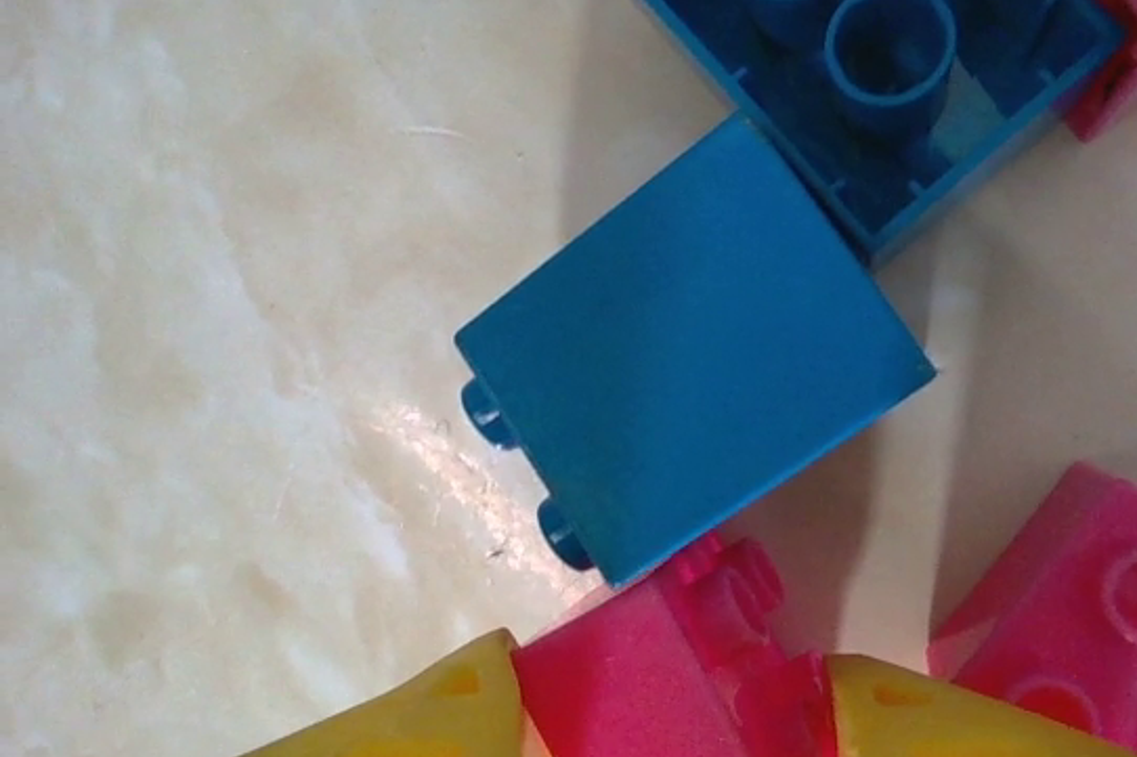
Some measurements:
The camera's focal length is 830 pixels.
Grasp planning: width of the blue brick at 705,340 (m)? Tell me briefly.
The blue brick at 705,340 measures 0.038 m across.
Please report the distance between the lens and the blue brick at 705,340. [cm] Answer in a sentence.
Relative to the camera, the blue brick at 705,340 sits at a depth of 8.0 cm.
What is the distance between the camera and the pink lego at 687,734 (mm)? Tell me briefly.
The depth of the pink lego at 687,734 is 82 mm.
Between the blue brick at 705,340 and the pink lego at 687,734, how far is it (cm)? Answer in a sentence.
The Euclidean distance from the pink lego at 687,734 to the blue brick at 705,340 measures 3.9 cm.
